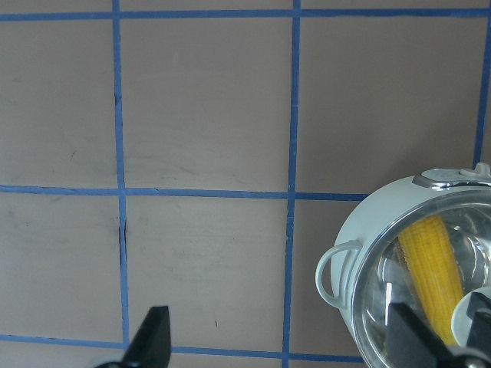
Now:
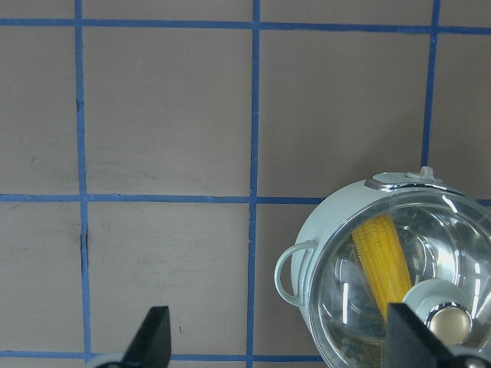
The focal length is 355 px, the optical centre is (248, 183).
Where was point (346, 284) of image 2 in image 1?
[389, 284]
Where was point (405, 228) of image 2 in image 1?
[455, 228]
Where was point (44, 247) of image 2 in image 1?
[85, 239]
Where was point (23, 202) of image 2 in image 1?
[64, 195]
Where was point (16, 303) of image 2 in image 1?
[58, 293]
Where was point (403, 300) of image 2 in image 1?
[457, 305]
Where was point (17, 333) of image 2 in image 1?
[59, 322]
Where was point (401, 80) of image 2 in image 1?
[454, 69]
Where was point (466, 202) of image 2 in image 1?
out of view
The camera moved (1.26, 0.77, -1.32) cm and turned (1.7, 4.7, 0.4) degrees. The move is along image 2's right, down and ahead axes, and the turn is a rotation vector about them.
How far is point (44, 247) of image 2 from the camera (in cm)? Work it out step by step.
Same point in image 1: (85, 239)
Lens distortion: small
Without the rotation = (85, 239) rotated by (-1.7, -4.7, -0.4) degrees = (48, 254)
Parallax in y = 254 − 247 = 7 px, too small to triangulate
Depth ≈ 50.7 cm
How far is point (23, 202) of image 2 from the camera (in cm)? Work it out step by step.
Same point in image 1: (64, 195)
Lens distortion: small
Without the rotation = (64, 195) rotated by (-1.7, -4.7, -0.4) degrees = (25, 208)
Parallax in y = 208 − 202 = 6 px, too small to triangulate
Depth ≈ 50.0 cm
